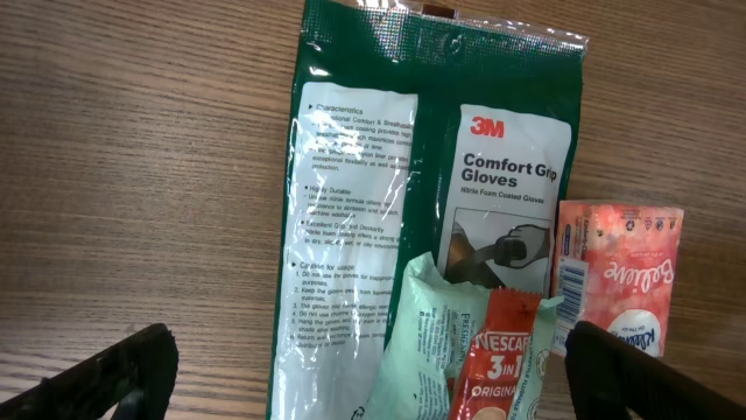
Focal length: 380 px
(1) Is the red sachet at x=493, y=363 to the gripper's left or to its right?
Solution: right
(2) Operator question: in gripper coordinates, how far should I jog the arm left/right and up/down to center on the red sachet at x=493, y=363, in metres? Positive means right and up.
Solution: [0.043, -0.033]
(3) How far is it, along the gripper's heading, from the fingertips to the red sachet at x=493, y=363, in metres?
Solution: 0.024
